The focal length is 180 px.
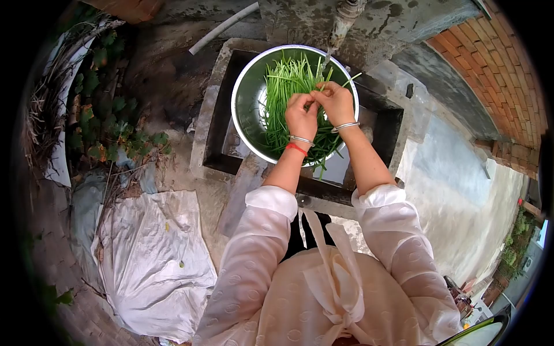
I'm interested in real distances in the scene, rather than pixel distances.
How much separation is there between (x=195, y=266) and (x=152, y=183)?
0.811m

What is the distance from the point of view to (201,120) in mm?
568

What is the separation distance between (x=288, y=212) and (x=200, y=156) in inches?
16.87

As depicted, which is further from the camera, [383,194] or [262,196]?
[262,196]

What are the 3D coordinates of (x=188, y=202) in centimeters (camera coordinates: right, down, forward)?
(-74.6, 22.1, 125.3)

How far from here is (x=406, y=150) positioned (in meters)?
0.992

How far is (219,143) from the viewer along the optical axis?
72.0cm

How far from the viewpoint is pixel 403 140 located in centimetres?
56.8

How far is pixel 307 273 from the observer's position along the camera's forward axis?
0.250 meters

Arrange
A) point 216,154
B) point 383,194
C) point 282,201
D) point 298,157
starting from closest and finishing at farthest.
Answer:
point 383,194, point 282,201, point 298,157, point 216,154

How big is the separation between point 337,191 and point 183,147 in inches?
42.95

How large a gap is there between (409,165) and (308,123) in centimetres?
109.4

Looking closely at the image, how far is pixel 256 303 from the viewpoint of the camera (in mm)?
197

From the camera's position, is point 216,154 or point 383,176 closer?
point 383,176

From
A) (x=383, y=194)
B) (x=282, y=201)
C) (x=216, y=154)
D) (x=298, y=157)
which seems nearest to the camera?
(x=383, y=194)

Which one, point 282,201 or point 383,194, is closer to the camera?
point 383,194

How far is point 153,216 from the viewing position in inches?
48.83

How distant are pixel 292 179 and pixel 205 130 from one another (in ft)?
1.325

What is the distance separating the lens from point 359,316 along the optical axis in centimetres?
15.2

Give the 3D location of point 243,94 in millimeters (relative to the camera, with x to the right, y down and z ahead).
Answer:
(-107, -220, 451)

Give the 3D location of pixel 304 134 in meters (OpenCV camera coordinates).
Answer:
(0.047, -0.082, 0.364)

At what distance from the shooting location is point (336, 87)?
12.98 inches

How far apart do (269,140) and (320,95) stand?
232 millimetres
